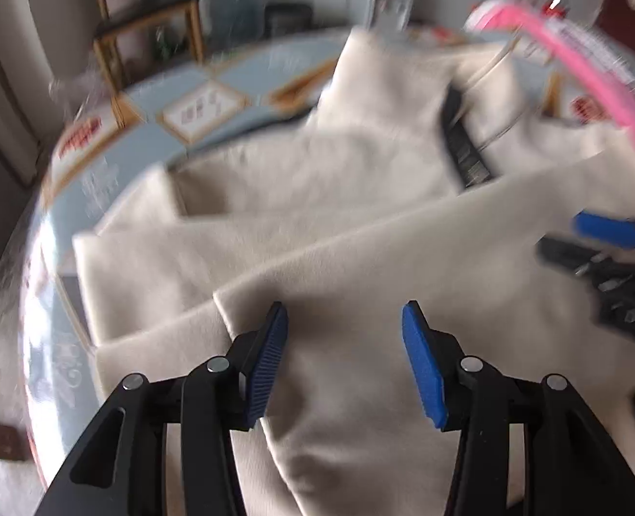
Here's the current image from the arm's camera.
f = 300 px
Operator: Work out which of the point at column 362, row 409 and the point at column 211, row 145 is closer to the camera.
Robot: point at column 362, row 409
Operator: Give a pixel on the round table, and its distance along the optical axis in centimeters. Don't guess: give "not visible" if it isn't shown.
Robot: column 198, row 107, 21.9 centimeters
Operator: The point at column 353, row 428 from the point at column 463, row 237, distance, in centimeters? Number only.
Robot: 10.5
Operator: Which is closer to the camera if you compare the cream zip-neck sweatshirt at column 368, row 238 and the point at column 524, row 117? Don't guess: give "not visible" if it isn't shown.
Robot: cream zip-neck sweatshirt at column 368, row 238
